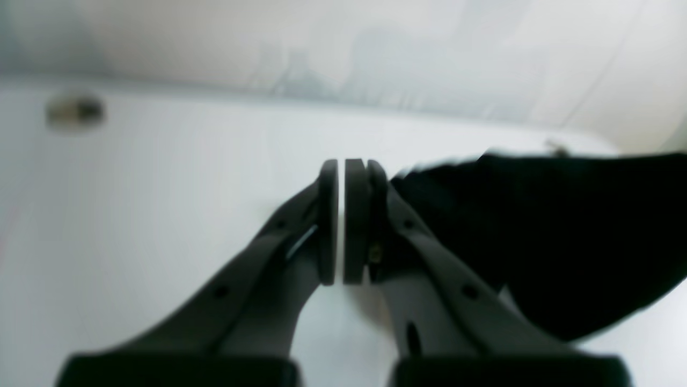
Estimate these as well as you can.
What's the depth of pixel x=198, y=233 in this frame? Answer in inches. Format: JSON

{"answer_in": 11.8}

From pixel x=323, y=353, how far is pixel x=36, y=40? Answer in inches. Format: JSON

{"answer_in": 22.6}

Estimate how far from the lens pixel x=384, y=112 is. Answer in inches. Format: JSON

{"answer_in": 22.2}

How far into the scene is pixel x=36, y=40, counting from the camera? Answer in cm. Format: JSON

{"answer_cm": 40.2}

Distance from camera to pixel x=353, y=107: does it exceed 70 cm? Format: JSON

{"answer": false}

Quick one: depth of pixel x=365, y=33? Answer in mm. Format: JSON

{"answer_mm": 483}

